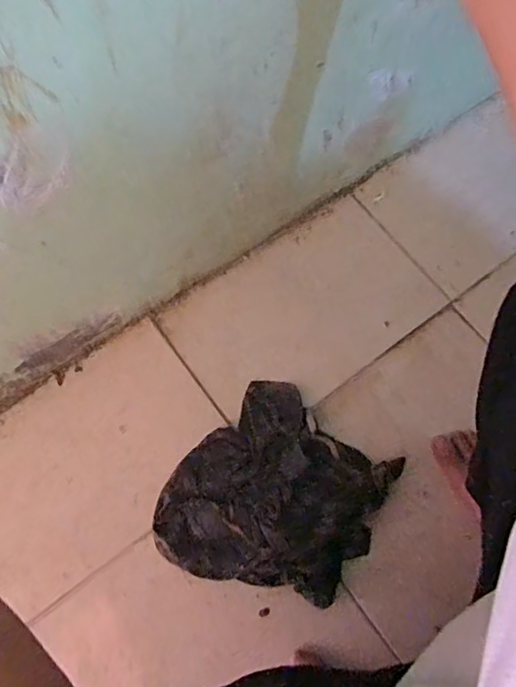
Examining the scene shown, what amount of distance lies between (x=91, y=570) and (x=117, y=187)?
0.536 m

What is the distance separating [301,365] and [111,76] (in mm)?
486

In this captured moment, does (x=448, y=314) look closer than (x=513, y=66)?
No

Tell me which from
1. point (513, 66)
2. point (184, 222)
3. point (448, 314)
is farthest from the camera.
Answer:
point (448, 314)

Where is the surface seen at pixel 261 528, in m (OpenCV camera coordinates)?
(0.005, 0.254, 0.727)

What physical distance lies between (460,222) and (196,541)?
2.186 ft

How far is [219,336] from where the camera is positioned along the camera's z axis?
83.4 cm

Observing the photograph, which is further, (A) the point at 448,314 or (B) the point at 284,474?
(A) the point at 448,314

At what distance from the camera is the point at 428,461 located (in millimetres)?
775

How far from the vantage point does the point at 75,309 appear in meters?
0.713

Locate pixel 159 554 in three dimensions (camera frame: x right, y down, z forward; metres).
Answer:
(-0.138, 0.296, 0.742)

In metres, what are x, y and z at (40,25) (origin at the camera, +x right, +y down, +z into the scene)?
(-0.156, -0.229, 0.380)

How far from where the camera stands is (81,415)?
80.5cm

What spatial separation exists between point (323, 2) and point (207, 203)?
0.267 m

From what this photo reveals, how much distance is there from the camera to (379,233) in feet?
2.906

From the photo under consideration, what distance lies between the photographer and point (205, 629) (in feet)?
2.403

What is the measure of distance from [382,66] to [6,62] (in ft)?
1.562

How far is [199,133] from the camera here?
1.868 feet

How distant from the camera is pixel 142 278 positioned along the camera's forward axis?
0.753 meters

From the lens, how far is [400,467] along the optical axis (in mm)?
772

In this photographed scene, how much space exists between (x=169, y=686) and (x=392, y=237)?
0.751 m

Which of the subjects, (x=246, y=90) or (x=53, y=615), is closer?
(x=246, y=90)

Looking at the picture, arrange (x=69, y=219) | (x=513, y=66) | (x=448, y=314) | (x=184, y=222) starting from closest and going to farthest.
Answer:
(x=513, y=66) → (x=69, y=219) → (x=184, y=222) → (x=448, y=314)
